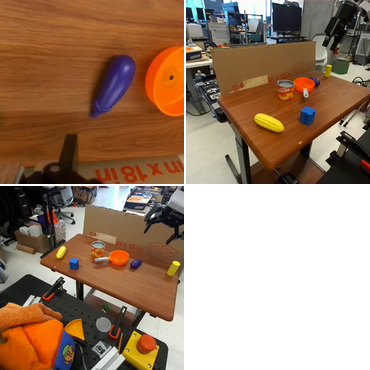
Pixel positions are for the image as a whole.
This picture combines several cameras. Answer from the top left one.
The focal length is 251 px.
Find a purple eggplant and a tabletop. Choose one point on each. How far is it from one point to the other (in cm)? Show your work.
Purple eggplant: pixel (115, 83), depth: about 28.1 cm
Tabletop: pixel (26, 60), depth: about 27.2 cm
Gap in the image plane: about 9.9 cm
Depth gap = 28.1 - 27.2 = 0.9 cm
Straight-line distance = sqrt(gap in the image plane^2 + depth gap^2) = sqrt(9.9^2 + 0.9^2) = 9.9 cm
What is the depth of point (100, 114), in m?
0.32
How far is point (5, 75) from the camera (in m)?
0.27
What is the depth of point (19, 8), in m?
0.25
